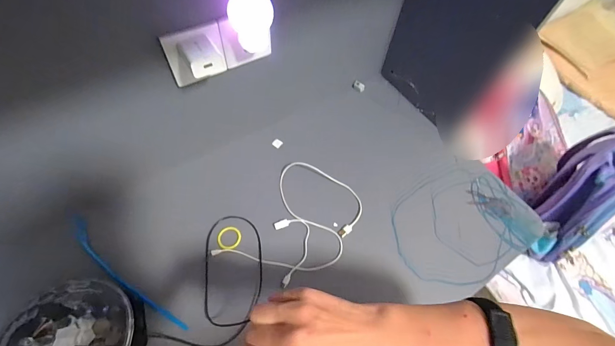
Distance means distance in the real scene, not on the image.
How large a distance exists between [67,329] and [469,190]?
71.4 centimetres

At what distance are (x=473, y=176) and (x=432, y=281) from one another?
262mm

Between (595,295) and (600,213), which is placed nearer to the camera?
(600,213)

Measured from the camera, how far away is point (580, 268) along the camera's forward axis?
2.689 ft

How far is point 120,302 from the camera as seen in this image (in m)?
0.426

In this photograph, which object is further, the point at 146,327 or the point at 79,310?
the point at 146,327

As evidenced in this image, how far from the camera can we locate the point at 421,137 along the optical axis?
703mm

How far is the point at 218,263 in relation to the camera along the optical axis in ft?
1.842

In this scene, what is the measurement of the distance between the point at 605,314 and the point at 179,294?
1.045 metres

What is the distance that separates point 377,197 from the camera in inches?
24.09

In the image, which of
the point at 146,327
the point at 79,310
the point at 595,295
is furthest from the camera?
the point at 595,295

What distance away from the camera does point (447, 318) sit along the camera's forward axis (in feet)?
0.840

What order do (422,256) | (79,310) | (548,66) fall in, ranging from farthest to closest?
(548,66), (422,256), (79,310)

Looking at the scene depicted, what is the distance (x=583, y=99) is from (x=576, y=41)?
0.265m

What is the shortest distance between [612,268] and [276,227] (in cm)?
94.6

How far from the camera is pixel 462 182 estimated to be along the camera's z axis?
0.633 metres

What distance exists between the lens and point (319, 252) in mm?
555

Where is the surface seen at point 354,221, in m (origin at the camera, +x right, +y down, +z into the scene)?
(0.094, 0.096, 0.581)

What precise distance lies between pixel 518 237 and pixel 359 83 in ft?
1.589

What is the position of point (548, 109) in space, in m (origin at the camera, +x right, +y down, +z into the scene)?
(0.743, -0.197, 0.902)

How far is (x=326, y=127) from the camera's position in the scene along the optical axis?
28.55 inches

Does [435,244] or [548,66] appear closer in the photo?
[435,244]

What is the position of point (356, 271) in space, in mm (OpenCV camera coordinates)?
(90, 181, 539)
